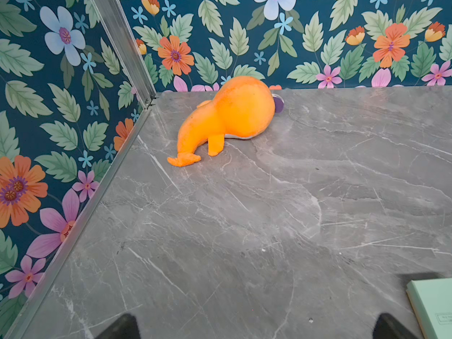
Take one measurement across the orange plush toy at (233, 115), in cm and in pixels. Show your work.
Actual size ~ 21.9 cm
Edges: (173, 165), (268, 87)
Size in pixels = sqrt((268 - 173)**2 + (165 - 87)**2) = 123 px
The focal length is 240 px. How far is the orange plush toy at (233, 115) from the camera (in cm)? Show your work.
Distance from the camera = focal length * actual size / size in pixels = 240 * 21.9 / 123 = 42.7 cm
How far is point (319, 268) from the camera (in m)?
0.328
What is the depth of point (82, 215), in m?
0.454
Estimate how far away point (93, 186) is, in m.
0.511
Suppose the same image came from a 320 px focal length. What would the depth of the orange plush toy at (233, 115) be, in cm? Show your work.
Distance from the camera = focal length * actual size / size in pixels = 320 * 21.9 / 123 = 57.0 cm
